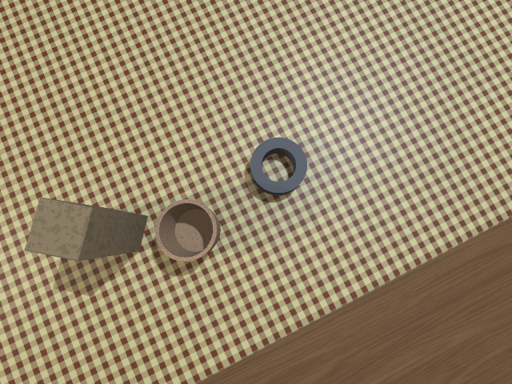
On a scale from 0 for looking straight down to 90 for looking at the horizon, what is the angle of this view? Roughly 8 deg.
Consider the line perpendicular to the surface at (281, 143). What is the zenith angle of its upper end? Roughly 1 deg.
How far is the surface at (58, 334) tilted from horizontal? Roughly 0 deg.
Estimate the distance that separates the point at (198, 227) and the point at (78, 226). Roughly 11 cm.
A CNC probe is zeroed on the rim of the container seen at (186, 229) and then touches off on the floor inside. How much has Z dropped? Roughly 4 cm.
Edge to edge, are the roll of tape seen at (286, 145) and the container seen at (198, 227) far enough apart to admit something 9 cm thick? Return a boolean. False
